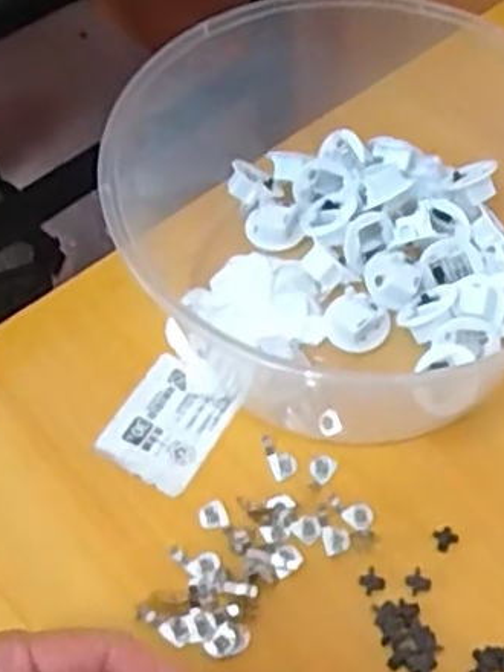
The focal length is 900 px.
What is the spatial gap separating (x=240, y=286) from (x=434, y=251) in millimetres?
102

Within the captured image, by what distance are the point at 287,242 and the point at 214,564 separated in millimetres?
165

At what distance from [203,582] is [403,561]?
8.4 cm

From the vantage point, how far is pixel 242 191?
19.20 inches

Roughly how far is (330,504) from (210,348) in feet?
0.32

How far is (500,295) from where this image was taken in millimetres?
436

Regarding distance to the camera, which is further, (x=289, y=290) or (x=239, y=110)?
(x=239, y=110)

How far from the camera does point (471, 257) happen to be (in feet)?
1.49

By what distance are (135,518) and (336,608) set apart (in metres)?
0.10

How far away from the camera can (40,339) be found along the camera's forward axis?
471mm

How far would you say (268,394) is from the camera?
43.1 cm

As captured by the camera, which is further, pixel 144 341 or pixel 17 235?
pixel 17 235

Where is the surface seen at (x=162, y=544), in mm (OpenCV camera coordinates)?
(-37, 87, 411)

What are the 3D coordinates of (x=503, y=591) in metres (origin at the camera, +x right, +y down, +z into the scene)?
(0.105, 0.105, 0.385)

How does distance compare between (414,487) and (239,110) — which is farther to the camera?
(239,110)

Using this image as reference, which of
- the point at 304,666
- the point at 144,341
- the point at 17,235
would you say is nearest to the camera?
the point at 304,666

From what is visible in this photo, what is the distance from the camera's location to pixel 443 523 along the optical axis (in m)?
0.40

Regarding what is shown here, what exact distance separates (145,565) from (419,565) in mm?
115

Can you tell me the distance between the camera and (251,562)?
40.0 centimetres

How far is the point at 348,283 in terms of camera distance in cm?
45.7

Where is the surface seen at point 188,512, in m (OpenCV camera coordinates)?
(-0.026, 0.075, 0.417)

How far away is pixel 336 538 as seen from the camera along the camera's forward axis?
40.3cm

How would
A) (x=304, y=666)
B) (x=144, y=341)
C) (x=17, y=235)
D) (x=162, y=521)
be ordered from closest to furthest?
(x=304, y=666)
(x=162, y=521)
(x=144, y=341)
(x=17, y=235)
